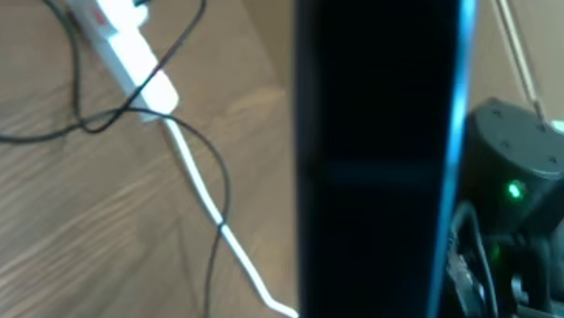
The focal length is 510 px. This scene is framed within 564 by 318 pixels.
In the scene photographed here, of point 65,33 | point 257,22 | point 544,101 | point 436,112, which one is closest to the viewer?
point 436,112

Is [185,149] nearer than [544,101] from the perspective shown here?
Yes

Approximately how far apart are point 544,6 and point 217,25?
0.56m

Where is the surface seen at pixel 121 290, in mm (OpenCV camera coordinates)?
(-156, 130, 514)

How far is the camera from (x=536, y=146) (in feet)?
0.84

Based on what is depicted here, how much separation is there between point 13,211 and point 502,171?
0.39m

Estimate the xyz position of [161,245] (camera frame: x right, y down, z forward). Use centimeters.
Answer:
(-13.3, 9.8, 58.3)

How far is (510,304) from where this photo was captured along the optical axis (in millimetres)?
275

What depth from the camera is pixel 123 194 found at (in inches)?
21.93

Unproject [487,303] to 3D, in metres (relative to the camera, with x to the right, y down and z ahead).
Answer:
(0.107, 0.075, 0.251)

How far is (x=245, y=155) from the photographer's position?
80.1cm

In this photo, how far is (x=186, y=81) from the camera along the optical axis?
0.73 metres

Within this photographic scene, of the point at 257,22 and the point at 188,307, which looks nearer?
the point at 188,307

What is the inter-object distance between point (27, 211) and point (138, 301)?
0.14 metres

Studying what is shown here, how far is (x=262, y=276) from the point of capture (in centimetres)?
73.7

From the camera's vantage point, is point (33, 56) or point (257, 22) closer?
point (33, 56)

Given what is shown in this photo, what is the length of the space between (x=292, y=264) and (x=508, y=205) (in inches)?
23.32

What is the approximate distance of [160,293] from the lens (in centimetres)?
55.7

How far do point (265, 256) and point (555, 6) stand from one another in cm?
63.8

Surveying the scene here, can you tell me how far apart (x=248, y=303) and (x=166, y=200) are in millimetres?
187

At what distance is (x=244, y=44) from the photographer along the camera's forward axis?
3.026ft

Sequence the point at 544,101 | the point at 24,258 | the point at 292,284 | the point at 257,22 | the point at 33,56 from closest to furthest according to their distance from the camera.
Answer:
the point at 24,258 → the point at 33,56 → the point at 292,284 → the point at 544,101 → the point at 257,22

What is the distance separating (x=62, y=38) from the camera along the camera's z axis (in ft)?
1.82
